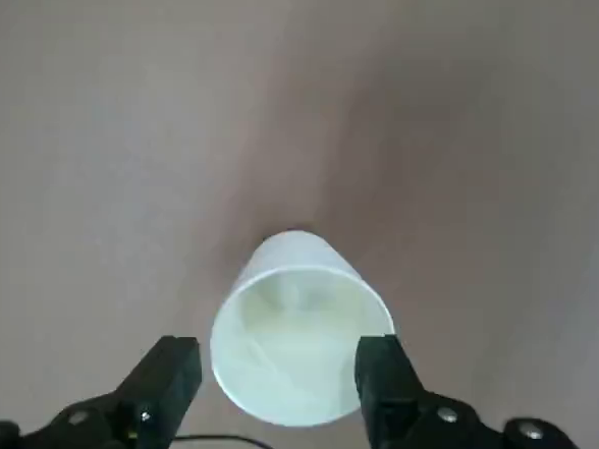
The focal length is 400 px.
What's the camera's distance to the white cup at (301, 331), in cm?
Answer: Approximately 21.7 centimeters.
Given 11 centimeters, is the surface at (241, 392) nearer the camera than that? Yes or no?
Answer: No.
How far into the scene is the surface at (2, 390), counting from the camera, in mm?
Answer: Approximately 249 millimeters.
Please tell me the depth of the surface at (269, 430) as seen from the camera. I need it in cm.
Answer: Approximately 27.0 centimeters.
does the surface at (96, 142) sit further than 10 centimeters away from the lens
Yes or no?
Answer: Yes.
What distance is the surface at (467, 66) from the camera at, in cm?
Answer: Approximately 21.5 centimeters.
